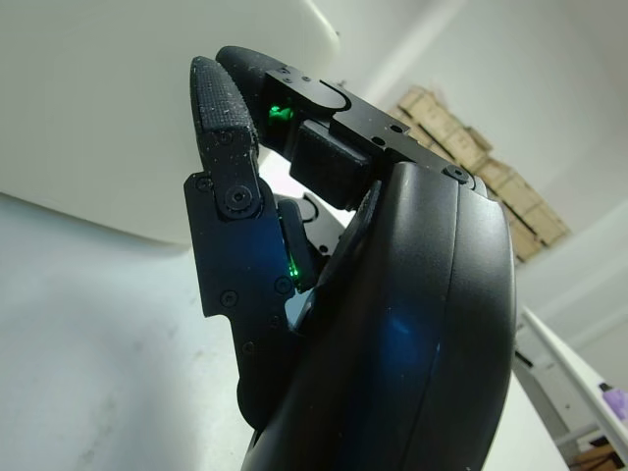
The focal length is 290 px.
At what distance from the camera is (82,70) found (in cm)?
12.8

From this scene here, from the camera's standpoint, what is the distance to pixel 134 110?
0.476 ft

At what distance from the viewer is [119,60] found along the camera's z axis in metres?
0.130

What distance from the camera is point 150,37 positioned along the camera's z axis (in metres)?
0.128

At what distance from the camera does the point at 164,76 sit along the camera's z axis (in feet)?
0.457

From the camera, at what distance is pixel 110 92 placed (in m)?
0.137

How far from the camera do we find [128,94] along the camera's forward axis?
5.51 inches

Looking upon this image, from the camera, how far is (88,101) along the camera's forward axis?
0.449ft
